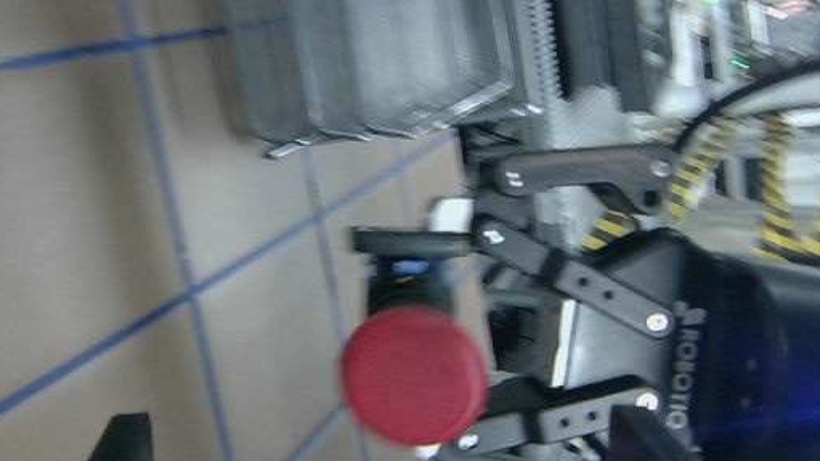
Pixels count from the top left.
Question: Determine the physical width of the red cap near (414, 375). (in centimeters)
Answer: 4.0 cm.

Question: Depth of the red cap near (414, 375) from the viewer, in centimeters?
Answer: 20.9 cm.

